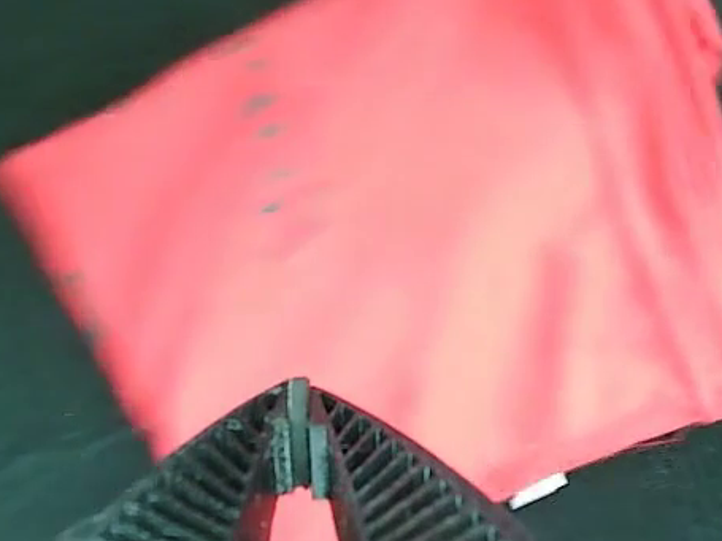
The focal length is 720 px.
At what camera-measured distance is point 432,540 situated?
0.089 m

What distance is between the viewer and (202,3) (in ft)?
0.670

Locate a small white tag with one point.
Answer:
(540, 487)

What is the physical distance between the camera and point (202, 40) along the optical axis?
206mm

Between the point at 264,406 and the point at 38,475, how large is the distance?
0.151 meters

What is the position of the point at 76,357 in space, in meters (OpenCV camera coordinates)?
(-0.089, 0.027, 0.226)

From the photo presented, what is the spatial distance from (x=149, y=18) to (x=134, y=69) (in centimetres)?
1.4

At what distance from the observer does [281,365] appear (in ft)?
0.729

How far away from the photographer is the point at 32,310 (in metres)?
0.223

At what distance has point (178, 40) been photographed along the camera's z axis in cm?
20.6

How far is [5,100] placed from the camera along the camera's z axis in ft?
0.687

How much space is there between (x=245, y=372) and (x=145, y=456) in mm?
46

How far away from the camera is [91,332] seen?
0.224 meters

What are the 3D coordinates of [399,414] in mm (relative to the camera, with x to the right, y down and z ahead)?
(12, 45, 224)

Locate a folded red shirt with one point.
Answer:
(402, 237)
